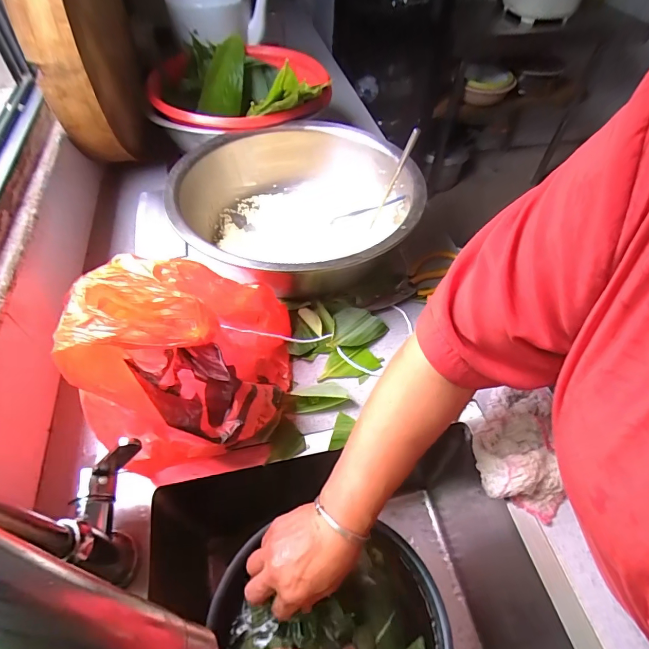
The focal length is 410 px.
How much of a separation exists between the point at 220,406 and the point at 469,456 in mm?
418

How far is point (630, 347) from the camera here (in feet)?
0.710

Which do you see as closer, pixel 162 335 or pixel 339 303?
pixel 162 335

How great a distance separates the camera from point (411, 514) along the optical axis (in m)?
0.602

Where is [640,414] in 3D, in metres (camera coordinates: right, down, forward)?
(0.167, 0.048, 0.214)

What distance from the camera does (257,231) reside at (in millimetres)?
694

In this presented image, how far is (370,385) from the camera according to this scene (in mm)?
503

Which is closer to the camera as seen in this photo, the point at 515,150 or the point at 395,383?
the point at 395,383

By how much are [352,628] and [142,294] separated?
38.8 cm

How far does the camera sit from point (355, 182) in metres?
0.690

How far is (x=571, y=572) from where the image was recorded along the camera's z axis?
0.381 meters

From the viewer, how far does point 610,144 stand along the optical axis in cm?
21.2

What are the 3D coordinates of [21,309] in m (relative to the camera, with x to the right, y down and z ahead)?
(-0.338, -0.016, 0.453)

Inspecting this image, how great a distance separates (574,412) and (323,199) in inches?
22.08

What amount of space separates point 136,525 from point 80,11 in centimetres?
70.6

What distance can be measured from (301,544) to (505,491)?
0.208 meters

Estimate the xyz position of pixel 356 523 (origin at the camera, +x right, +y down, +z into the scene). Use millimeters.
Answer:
(29, 178, 363)

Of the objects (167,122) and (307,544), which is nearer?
(307,544)

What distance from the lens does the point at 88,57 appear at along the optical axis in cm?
56.1

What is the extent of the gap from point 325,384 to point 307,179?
397mm

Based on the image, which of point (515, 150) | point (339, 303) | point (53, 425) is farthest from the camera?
point (515, 150)

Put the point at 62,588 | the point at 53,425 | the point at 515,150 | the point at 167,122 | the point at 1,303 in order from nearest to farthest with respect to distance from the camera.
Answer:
the point at 62,588
the point at 1,303
the point at 53,425
the point at 167,122
the point at 515,150

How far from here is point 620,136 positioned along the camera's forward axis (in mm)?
206
